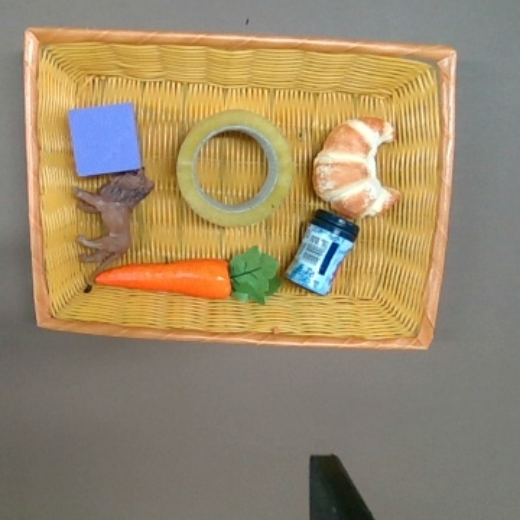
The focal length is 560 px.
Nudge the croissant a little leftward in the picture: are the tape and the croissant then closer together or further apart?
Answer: closer together
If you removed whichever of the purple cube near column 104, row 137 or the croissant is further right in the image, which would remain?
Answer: the purple cube
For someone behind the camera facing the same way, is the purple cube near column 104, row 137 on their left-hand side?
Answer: yes
